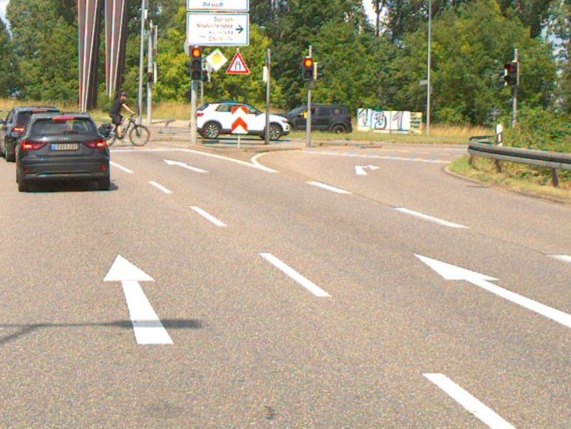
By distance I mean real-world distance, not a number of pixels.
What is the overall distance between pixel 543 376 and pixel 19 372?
306 centimetres

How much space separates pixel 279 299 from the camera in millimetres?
10159

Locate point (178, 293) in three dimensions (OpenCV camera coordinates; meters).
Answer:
(-0.90, 0.63, 10.31)

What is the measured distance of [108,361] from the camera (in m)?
7.42

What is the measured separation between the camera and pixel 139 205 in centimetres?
1899

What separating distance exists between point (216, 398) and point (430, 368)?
1552 millimetres

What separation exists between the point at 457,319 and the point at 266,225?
7.04m

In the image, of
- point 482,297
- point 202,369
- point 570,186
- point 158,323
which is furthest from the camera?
point 570,186

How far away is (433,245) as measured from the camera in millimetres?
14183

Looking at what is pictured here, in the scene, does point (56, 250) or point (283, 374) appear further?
point (56, 250)

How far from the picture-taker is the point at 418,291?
35.7ft

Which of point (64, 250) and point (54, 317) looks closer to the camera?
point (54, 317)

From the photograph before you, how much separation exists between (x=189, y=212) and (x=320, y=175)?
9600 millimetres

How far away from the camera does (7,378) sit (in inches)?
270

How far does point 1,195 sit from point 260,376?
48.5 ft

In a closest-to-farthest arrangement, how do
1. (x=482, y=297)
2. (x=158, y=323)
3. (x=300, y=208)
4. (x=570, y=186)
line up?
(x=158, y=323) → (x=482, y=297) → (x=300, y=208) → (x=570, y=186)

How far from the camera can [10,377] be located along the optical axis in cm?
687

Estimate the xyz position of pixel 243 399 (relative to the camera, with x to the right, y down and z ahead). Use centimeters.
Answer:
(-23, 93, 656)

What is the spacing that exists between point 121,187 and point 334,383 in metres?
16.0

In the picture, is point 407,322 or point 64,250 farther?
point 64,250

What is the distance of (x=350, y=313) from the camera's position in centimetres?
946

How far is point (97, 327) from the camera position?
28.1 feet

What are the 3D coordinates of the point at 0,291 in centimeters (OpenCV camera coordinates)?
(-242, 64, 1023)
